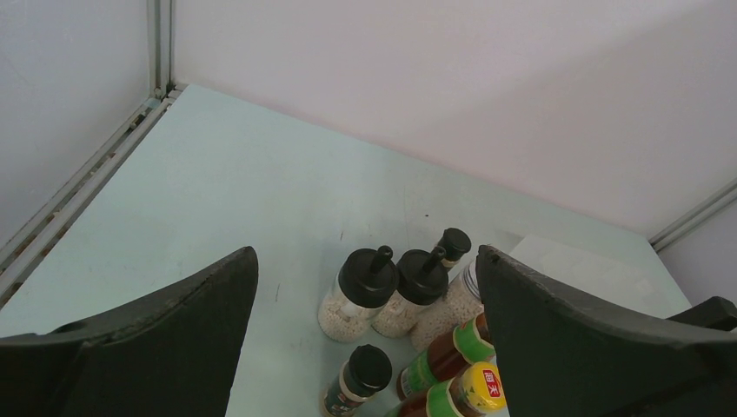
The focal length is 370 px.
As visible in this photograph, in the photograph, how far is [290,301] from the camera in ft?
1.508

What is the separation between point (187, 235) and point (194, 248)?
0.071 ft

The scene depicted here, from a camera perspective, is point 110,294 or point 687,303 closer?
point 110,294

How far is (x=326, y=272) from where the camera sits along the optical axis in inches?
20.03

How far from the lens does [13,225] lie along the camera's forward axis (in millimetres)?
432

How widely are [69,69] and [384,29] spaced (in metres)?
0.442

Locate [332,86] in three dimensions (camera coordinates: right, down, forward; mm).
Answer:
(-70, -227, 685)

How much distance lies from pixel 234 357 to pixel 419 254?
32.5 cm

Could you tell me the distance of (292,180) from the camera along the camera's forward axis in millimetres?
606

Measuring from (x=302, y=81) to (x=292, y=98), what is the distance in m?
0.042

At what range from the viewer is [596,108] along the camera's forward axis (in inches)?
27.68

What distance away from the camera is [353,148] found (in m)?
0.728

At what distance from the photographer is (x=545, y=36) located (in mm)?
616

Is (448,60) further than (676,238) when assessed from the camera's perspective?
No

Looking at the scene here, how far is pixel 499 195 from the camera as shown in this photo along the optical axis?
2.644 ft

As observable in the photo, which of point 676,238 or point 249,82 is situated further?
point 676,238

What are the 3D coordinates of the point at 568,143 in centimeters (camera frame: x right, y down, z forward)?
(40.6, -13.6, 75.9)

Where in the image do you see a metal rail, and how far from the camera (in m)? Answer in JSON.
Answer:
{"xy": [60, 213], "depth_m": 0.469}
